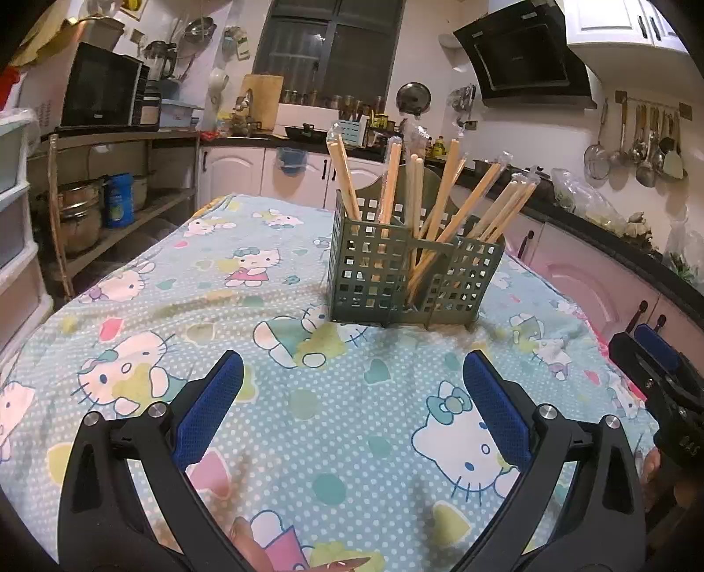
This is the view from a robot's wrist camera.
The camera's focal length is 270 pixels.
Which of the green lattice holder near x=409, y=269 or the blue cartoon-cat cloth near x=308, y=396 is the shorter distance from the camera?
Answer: The blue cartoon-cat cloth
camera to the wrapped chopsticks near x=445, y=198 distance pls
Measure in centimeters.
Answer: 23.3 cm
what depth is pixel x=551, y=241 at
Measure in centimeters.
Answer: 56.2 cm
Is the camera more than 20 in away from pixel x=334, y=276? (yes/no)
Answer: No
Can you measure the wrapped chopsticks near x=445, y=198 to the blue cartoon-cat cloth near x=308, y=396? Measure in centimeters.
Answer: 20.5 cm
